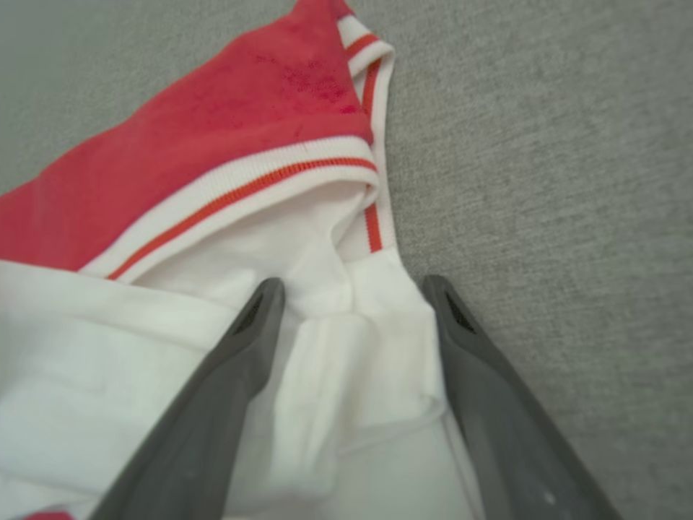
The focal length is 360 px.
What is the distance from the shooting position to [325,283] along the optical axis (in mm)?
98

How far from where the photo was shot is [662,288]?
0.251 feet

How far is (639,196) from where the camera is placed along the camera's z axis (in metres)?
0.08

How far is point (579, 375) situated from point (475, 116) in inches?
2.81

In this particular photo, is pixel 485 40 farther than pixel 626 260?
Yes

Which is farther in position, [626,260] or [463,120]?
[463,120]

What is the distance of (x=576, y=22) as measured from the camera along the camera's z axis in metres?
0.10

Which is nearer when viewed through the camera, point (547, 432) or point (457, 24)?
point (547, 432)

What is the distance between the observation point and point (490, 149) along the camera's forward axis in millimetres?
97

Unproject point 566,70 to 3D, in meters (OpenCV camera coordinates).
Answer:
(0.059, -0.051, 0.095)

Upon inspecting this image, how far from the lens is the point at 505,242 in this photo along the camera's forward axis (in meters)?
0.09

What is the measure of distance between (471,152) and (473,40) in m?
0.04

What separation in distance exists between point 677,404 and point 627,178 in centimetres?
5.0

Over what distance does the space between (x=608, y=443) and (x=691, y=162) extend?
0.214 ft

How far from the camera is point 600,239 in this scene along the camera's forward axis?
8.3 cm

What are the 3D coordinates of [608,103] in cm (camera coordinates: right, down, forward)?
(6.6, -3.9, 8.9)

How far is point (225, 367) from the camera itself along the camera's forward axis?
0.242 ft

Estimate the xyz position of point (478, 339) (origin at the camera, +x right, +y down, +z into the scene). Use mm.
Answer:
(29, 18, 80)

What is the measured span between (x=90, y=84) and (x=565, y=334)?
0.806 ft

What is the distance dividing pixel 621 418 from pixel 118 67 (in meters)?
0.25

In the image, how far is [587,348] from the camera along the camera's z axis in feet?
0.26
